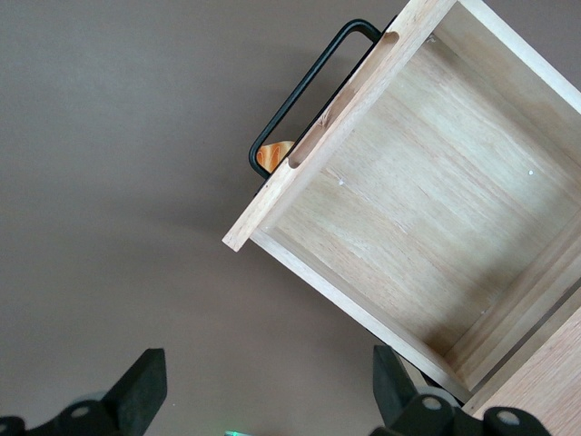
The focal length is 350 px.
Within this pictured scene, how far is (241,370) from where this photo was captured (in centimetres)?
64.6

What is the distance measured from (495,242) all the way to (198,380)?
54.8 cm

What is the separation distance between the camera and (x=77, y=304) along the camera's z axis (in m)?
0.626

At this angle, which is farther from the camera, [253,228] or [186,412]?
[186,412]

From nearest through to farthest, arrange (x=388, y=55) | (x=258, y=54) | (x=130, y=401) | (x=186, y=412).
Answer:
(x=130, y=401) < (x=388, y=55) < (x=258, y=54) < (x=186, y=412)

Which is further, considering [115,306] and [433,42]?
[115,306]

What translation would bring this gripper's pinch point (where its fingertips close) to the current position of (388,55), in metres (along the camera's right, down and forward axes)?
(0.087, -0.184, 0.112)

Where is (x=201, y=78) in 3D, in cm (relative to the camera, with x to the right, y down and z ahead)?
(-14.7, -23.1, 56.1)

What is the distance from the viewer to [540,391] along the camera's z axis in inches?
11.54

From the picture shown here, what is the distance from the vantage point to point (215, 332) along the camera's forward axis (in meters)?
0.634

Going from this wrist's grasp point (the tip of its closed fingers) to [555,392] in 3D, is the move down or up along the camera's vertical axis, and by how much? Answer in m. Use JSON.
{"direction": "down", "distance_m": 0.089}

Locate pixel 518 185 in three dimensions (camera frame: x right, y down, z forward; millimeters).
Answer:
(249, -41, 387)

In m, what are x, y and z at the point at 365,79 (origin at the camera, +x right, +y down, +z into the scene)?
(0.058, -0.116, 0.284)

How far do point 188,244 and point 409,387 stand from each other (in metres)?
0.538

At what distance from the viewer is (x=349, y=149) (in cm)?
38.1

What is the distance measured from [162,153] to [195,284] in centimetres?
23.2

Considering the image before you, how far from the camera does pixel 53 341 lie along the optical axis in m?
0.639

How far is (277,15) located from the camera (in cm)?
54.6

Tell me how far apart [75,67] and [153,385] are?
603mm

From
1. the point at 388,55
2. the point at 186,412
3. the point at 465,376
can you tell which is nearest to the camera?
the point at 388,55

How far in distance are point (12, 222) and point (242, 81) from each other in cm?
46.2

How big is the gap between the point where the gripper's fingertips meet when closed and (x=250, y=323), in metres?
0.488

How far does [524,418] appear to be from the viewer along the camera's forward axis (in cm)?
9.3

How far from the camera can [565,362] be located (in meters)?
0.289

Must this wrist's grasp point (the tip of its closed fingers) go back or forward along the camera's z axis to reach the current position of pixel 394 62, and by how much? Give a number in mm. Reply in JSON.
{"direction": "forward", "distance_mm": 118}

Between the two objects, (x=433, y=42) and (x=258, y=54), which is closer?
(x=433, y=42)

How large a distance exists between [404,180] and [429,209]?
0.044 metres
